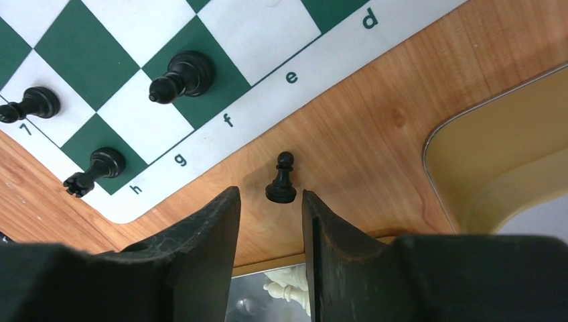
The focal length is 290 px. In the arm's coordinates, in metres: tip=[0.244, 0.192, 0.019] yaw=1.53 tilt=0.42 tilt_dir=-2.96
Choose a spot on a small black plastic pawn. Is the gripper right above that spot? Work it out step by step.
Small black plastic pawn: pixel (40, 104)
Where the gripper would land: (269, 194)
Error right in the image ≈ -0.111 m
Error up in the image ≈ 0.046 m
Image right, in the arm's axes = (cos(yaw), sin(yaw)) = (cos(1.53), sin(1.53)) = (0.041, 0.999)
Image up, in the arm's axes = (-sin(yaw), cos(yaw)) = (-0.999, 0.041)
Move = error right * image right + error up * image up = -0.111 * (0.041, 0.999) + 0.046 * (-0.999, 0.041) = (-0.051, -0.109) m
New position = tip + move = (0.244, 0.192) + (-0.051, -0.109) = (0.193, 0.083) m
Length of the move = sqrt((-0.051)^2 + (-0.109)^2) = 0.120 m
Lined up (within 0.02 m)? 0.120 >= 0.02, so no
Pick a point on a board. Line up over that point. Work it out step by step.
Board: pixel (91, 48)
Where the gripper would land: (269, 194)
Error right in the image ≈ -0.080 m
Error up in the image ≈ 0.071 m
Image right, in the arm's axes = (cos(yaw), sin(yaw)) = (cos(1.53), sin(1.53)) = (0.041, 0.999)
Image up, in the arm's axes = (-sin(yaw), cos(yaw)) = (-0.999, 0.041)
Move = error right * image right + error up * image up = -0.080 * (0.041, 0.999) + 0.071 * (-0.999, 0.041) = (-0.074, -0.077) m
New position = tip + move = (0.244, 0.192) + (-0.074, -0.077) = (0.170, 0.115) m
Length of the move = sqrt((-0.074)^2 + (-0.077)^2) = 0.107 m
Lined up already (within 0.02 m)? 0.107 >= 0.02, so no
